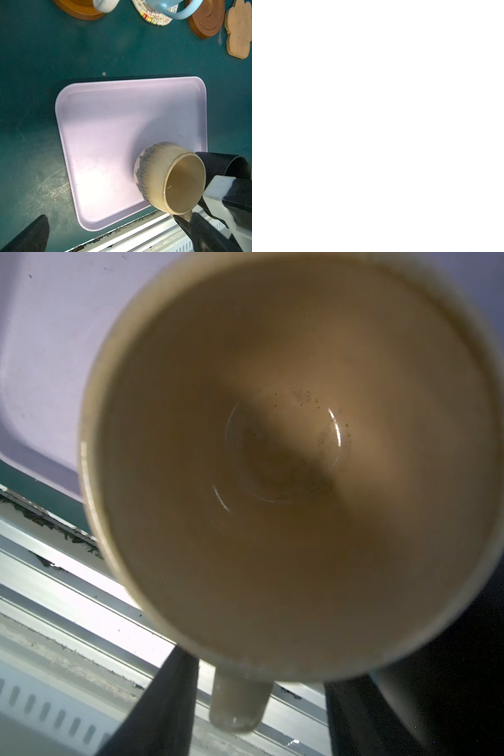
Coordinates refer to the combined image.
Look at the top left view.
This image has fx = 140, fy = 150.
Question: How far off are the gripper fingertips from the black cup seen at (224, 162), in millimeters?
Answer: It's 218 mm.

